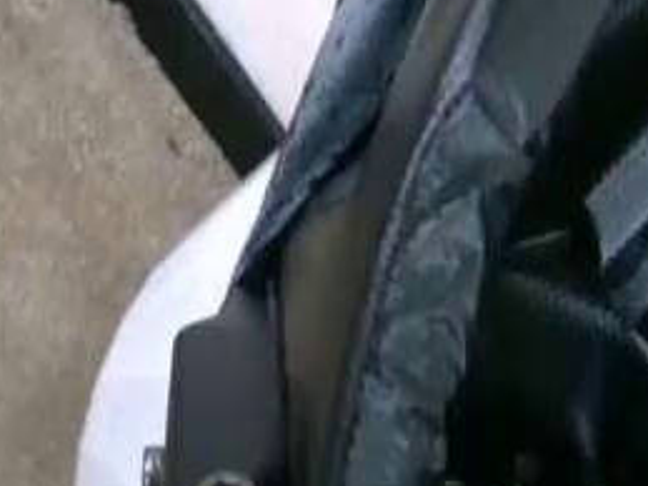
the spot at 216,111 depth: 0.551 m
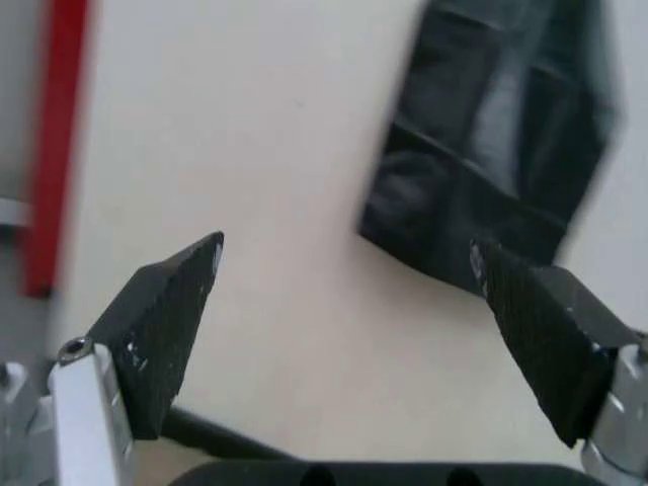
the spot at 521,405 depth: 0.564 m
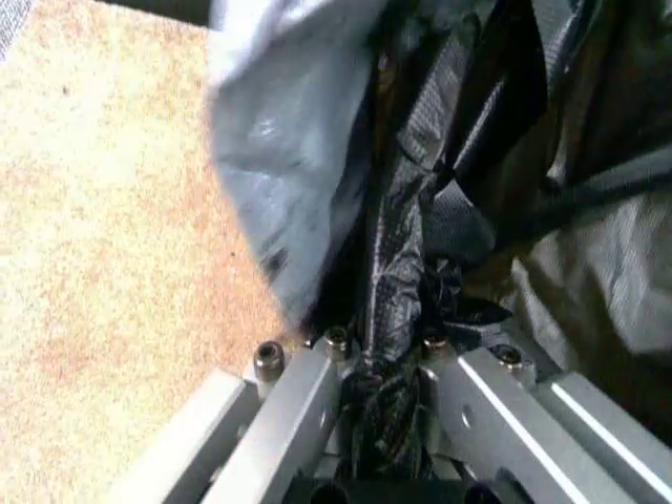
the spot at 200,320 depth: 0.353 m
